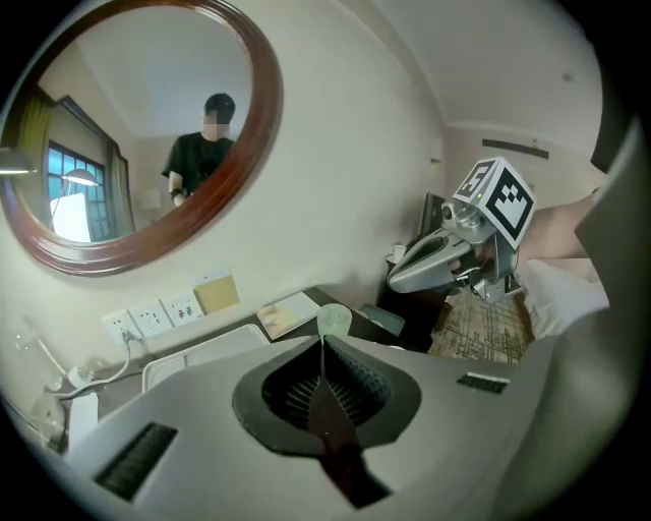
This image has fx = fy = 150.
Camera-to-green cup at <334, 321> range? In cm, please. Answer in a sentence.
From the look of it, the green cup at <334, 321> is 36.3 cm from the camera.
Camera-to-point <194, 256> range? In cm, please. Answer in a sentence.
From the look of it, point <194, 256> is 31.2 cm from the camera.
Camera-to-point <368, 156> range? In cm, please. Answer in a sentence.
From the look of it, point <368, 156> is 63.9 cm from the camera.
